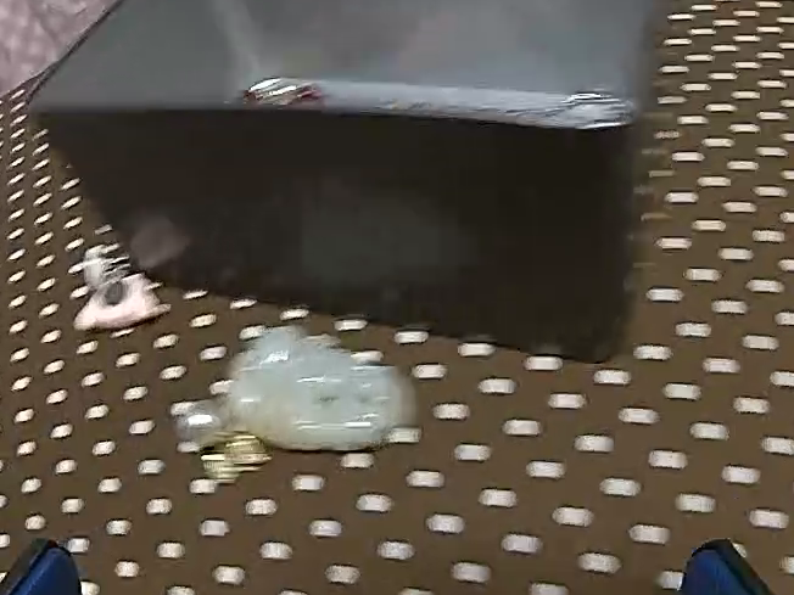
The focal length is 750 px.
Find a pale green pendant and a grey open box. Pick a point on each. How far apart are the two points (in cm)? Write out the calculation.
Pale green pendant: pixel (314, 404), depth ≈ 16.9 cm
Grey open box: pixel (381, 203), depth ≈ 14.9 cm
Difference across the image ≈ 4.5 cm
Depth difference = 16.9 − 14.9 = 2.0 cm
Distance = √(difference across the image² + depth difference²) = √(4.5² + 2.0²) = 4.9 cm
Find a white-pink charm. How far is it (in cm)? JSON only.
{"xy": [119, 295], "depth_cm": 20.6}
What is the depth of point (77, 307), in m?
0.22
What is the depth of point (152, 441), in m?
0.18
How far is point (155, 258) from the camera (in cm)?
20.2
